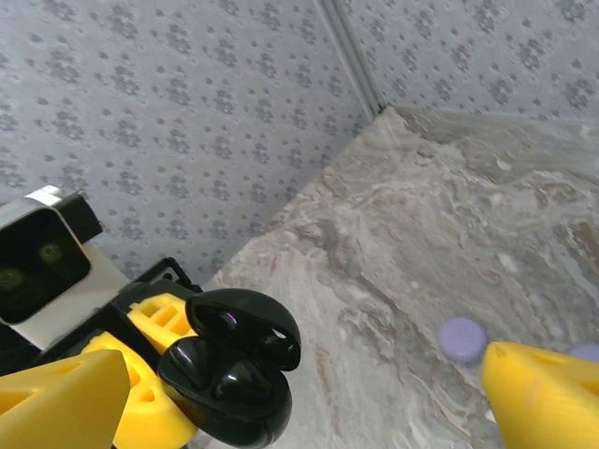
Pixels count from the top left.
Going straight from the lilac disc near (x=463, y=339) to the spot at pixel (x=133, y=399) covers 0.354 meters.
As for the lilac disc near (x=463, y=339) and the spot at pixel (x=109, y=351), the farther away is the lilac disc near (x=463, y=339).
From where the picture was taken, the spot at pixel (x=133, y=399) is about 0.128 meters away.
